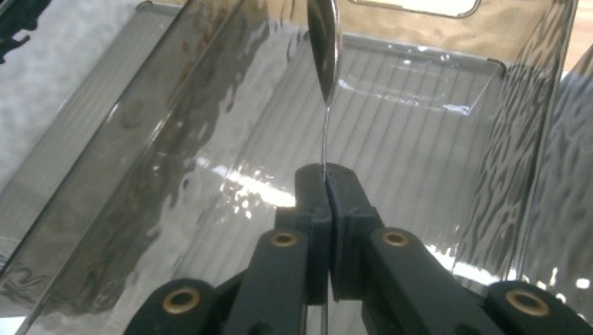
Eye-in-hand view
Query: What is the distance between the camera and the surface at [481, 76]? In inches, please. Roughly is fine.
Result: The surface at [481, 76] sits about 8 inches away.
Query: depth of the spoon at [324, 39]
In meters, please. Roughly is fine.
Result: I'd say 0.10 meters.
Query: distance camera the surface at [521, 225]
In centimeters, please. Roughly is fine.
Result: Roughly 10 centimeters from the viewpoint.
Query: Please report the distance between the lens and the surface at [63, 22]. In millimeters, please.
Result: Somewhere near 257 millimeters.
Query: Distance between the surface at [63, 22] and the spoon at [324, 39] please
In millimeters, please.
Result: About 269 millimeters.
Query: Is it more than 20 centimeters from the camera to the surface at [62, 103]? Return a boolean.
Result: True
